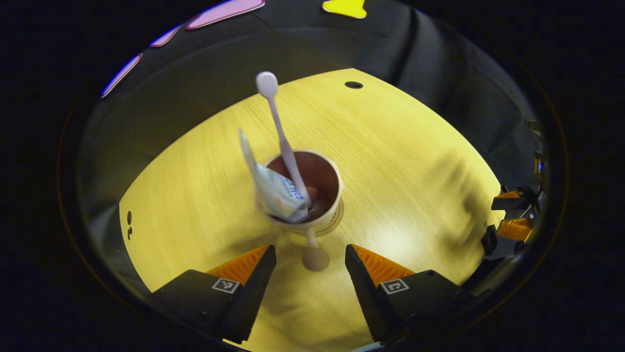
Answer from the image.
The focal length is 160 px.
Seen from the camera, pixel <345, 193> lies at a depth of 233 millimetres.
The actual distance between pixel <345, 193> and pixel <196, 201> is close to 275 millimetres.
Out of pixel <237, 249> and pixel <253, 110>, closest to the camera is pixel <237, 249>.
In the comparison between pixel <290, 203> and pixel <306, 270>, the closer to the camera is pixel <290, 203>.
Ranking pixel <196, 201> and pixel <353, 70> by depth, the farther comes out as pixel <353, 70>.
